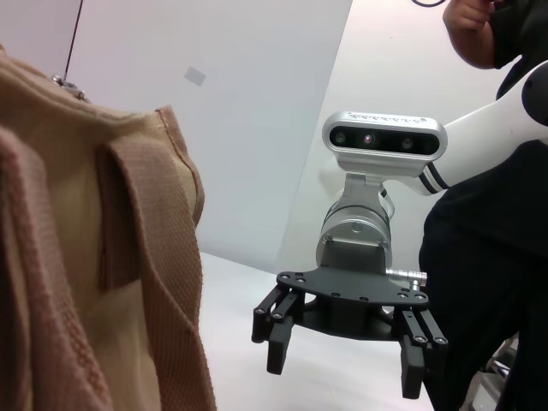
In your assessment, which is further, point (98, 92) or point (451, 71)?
point (451, 71)

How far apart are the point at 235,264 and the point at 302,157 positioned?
197mm

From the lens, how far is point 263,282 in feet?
2.410

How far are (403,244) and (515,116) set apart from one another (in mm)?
1186

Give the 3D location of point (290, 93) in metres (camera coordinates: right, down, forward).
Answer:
(0.035, -0.176, 0.804)

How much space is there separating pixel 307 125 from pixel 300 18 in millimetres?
158

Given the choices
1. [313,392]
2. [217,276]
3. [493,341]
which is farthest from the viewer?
[493,341]

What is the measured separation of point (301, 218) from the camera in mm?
1529

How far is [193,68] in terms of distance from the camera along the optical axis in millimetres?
805

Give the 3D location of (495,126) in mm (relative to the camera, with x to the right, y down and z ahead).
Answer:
(207, -74, 479)

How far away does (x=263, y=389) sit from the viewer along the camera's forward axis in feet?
1.416

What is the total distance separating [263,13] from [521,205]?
18.89 inches

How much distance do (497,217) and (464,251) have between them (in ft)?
0.252

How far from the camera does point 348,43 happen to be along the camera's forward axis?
165.9cm

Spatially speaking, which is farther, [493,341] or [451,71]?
[451,71]

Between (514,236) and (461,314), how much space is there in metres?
0.157

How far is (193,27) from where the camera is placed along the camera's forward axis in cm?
79.5

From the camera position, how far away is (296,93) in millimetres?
803

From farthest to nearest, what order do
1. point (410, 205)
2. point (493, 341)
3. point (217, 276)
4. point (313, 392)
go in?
point (410, 205) > point (493, 341) > point (217, 276) > point (313, 392)

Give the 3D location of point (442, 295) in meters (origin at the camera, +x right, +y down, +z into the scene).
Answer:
(0.289, 0.147, 0.873)

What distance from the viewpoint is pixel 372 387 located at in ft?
1.620

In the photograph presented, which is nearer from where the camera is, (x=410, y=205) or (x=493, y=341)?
(x=493, y=341)

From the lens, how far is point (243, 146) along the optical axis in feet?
2.695
